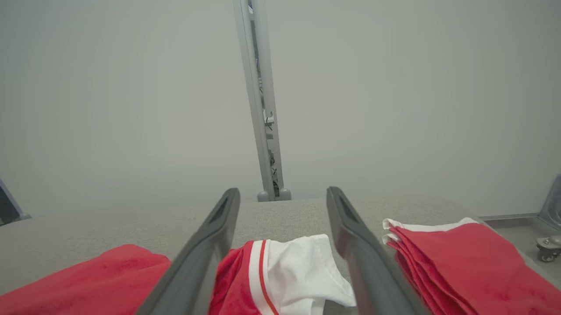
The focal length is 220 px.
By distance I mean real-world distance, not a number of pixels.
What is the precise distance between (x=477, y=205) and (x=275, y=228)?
2.628 feet

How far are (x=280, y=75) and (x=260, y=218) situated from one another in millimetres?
419

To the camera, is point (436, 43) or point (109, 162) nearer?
point (436, 43)

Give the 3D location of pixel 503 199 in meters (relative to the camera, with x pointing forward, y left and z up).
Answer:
(0.722, -0.781, -0.090)

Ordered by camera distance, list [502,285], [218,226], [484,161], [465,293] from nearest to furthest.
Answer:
[218,226] → [465,293] → [502,285] → [484,161]

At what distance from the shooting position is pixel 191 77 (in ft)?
2.01

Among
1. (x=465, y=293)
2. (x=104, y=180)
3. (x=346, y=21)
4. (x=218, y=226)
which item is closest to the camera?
(x=218, y=226)

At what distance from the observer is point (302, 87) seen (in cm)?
61.5

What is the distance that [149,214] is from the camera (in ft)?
1.46

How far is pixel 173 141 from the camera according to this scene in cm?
68.9

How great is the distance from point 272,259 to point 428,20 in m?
0.69

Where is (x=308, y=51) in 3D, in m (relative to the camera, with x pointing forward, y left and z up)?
(0.578, -0.078, 0.329)

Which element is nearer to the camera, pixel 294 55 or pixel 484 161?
pixel 294 55

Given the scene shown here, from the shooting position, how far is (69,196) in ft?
2.56

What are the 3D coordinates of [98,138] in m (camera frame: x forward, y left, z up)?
(0.689, 0.587, 0.116)

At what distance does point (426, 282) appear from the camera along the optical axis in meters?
0.19

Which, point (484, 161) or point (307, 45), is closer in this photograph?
point (307, 45)

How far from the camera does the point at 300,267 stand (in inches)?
7.91

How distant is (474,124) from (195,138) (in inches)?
33.46

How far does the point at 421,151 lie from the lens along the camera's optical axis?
67.0 centimetres

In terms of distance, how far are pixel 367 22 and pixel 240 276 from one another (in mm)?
646

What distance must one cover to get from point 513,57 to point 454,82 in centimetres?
16.5

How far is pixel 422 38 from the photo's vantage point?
549 millimetres
